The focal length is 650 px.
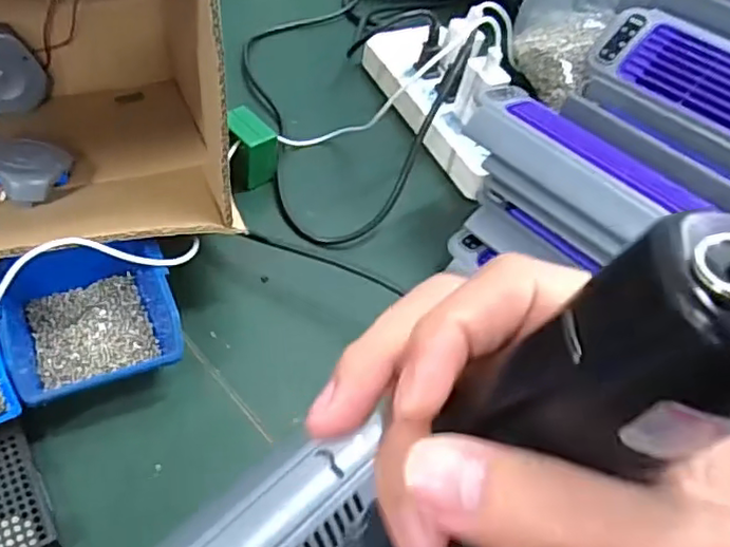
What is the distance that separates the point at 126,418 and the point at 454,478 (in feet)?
1.11

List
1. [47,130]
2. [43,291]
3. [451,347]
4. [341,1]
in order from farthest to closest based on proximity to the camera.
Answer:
[341,1]
[47,130]
[43,291]
[451,347]

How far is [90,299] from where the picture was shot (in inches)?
18.54

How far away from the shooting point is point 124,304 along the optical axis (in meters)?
0.47

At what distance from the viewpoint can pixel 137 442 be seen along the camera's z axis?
1.364ft

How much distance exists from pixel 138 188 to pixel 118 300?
95mm

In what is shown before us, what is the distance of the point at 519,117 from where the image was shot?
517mm

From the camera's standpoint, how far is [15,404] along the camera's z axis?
0.36 meters

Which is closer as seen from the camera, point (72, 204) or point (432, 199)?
point (72, 204)

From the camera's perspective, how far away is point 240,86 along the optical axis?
2.199 ft

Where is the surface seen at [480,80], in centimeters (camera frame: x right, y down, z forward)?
(9.5, -16.7, 60.2)

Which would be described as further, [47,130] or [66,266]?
[47,130]

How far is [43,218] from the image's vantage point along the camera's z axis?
478 millimetres

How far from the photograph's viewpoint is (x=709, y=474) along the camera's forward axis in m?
0.16

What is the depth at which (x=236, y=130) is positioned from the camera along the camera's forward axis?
1.813ft

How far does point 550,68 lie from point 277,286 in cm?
38.7

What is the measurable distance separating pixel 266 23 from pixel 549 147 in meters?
0.42

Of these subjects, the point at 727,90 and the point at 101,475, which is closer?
the point at 101,475

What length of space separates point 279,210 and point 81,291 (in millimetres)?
185

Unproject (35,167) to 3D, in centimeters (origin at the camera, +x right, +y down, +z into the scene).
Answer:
(-25.0, -8.1, 46.0)

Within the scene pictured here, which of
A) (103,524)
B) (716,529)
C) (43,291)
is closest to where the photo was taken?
(716,529)

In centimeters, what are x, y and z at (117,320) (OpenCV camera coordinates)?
(-18.3, 3.5, 45.6)

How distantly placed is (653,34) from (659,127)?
0.07 metres
